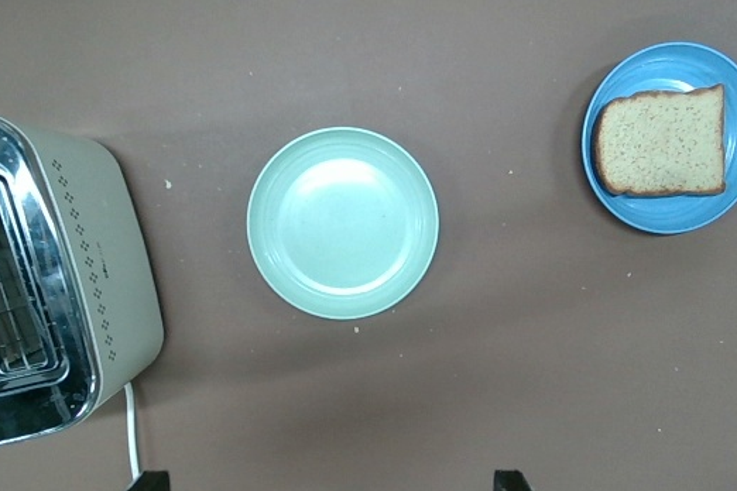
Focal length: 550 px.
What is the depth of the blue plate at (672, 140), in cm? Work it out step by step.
Physical span ≈ 20.0 cm
Opposite edges: (672, 43), (672, 234)
Span in the image = 234 - 43 = 191 px
Distance = focal length * physical span / span in the image = 550 * 20.0 / 191 = 57.6 cm
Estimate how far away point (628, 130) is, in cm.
56.8
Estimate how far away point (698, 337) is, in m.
0.627
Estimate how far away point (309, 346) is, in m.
0.606
